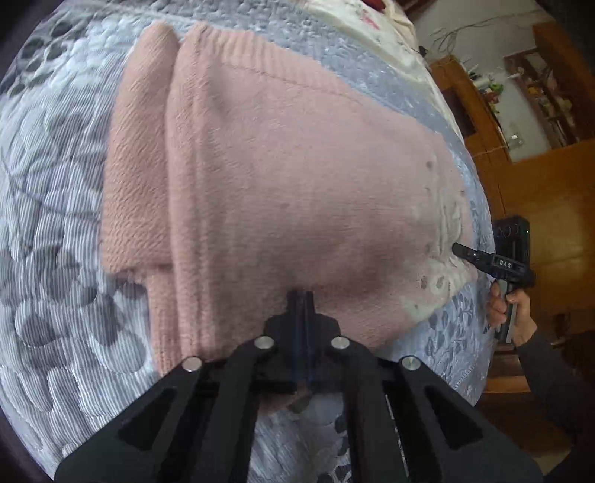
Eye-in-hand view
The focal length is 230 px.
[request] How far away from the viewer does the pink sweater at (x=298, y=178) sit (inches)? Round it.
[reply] 5 in from the camera.
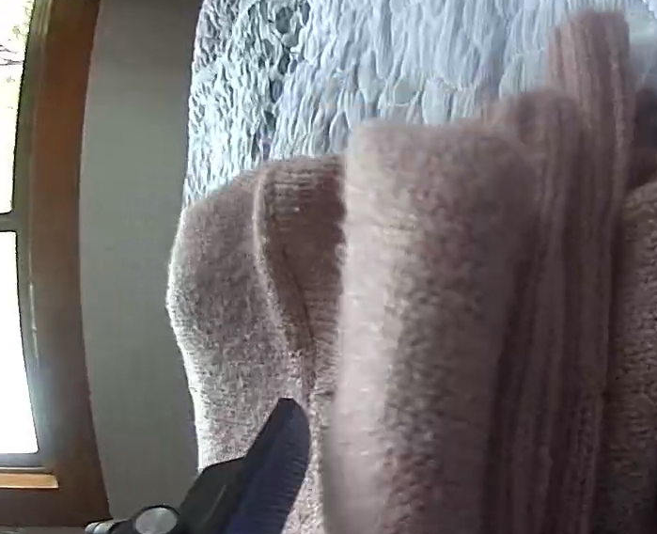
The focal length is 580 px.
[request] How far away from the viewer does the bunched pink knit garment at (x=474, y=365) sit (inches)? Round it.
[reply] 3 in from the camera.
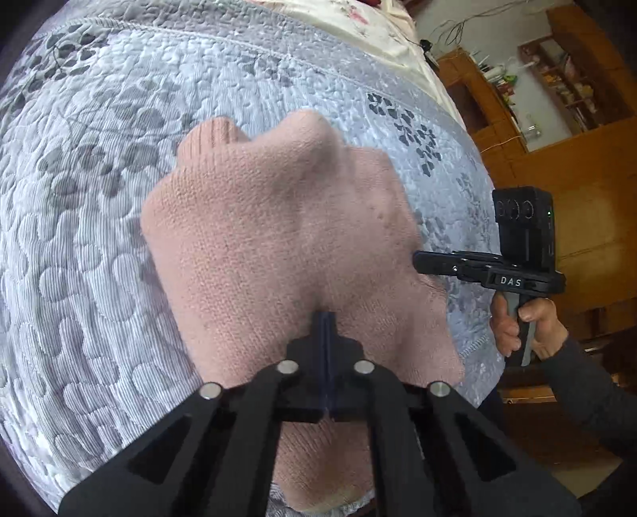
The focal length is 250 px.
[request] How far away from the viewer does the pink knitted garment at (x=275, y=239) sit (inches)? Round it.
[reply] 4 in from the camera.
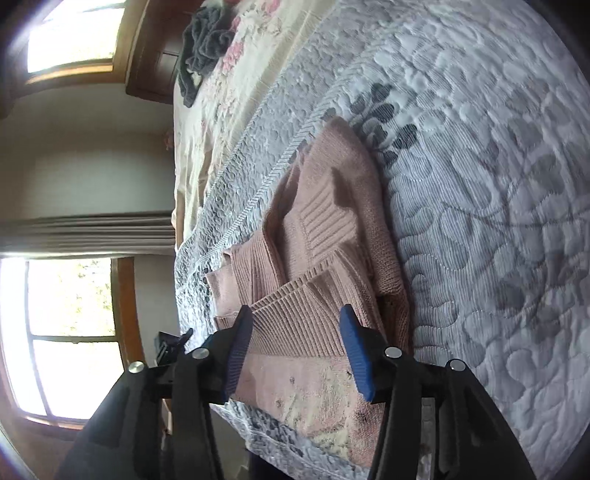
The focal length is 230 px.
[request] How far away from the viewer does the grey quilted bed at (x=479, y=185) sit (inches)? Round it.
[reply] 4 in from the camera.
